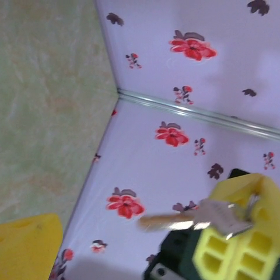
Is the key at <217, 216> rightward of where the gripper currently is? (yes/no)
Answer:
yes
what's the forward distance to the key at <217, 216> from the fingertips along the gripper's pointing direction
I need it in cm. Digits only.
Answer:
1.7
